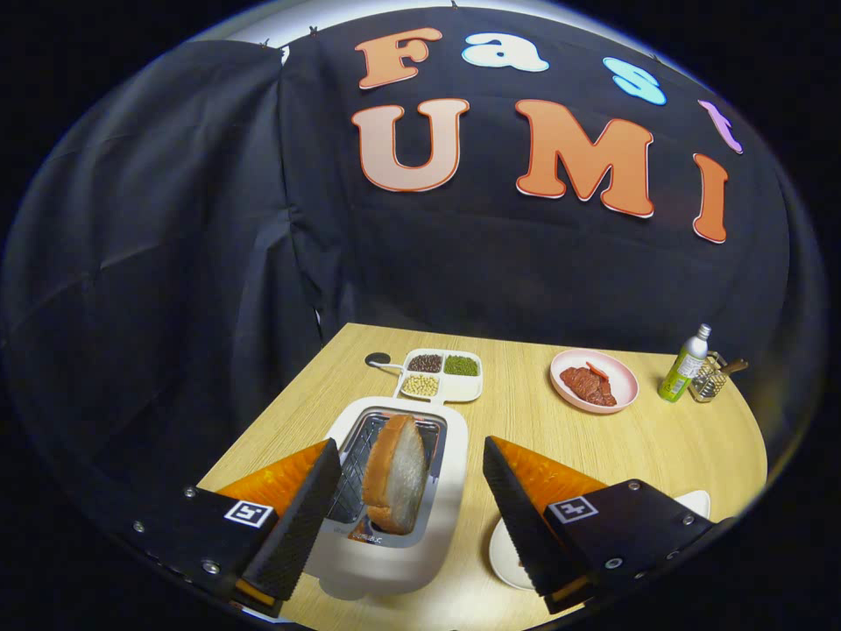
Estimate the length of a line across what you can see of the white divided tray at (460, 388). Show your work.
Physical size ≈ 15.4 cm
Edges: (401, 373), (483, 381)
Size in the image = √((483 − 401)² + (381 − 373)²) = 82 px
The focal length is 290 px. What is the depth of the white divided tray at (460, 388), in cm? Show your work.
Distance from the camera = focal length × physical size / size in the image = 290 × 15.4 / 82 = 54.5 cm
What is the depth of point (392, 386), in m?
0.527
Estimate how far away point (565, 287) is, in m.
0.680
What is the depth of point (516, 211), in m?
0.625
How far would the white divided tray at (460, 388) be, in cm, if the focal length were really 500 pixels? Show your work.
Distance from the camera = focal length × physical size / size in the image = 500 × 15.4 / 82 = 93.9 cm
